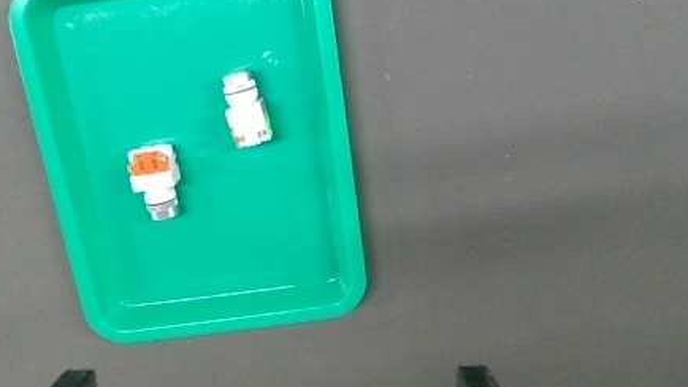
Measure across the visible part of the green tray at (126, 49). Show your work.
Actual size ~ 26.2 cm
Edges: (44, 166), (346, 124)
Apparent size = sqrt((346 - 44)**2 + (166 - 124)**2) = 305 px
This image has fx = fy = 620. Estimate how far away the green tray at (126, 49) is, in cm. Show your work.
Depth = focal length * actual size / apparent size = 620 * 26.2 / 305 = 53.3 cm
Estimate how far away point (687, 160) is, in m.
0.561
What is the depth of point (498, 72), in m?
0.539
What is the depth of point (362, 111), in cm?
54.8
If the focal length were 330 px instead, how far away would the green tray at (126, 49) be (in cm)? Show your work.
Depth = focal length * actual size / apparent size = 330 * 26.2 / 305 = 28.3 cm
